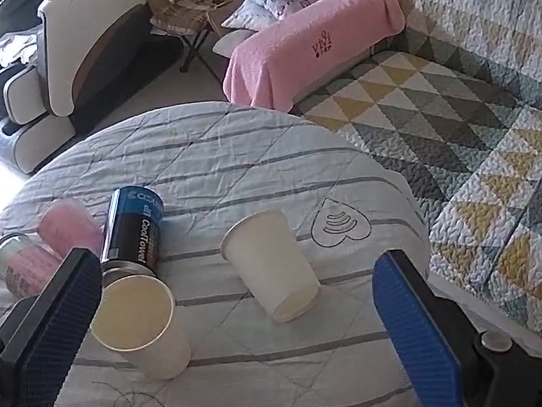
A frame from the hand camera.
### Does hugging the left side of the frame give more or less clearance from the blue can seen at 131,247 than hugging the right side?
Less

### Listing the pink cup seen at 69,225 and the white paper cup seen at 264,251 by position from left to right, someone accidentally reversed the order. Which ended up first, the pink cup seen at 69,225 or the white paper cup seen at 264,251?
The white paper cup

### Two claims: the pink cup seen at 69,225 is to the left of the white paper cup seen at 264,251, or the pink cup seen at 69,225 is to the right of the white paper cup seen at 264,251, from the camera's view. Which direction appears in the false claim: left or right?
Right

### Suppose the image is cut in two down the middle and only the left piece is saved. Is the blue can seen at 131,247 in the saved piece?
Yes

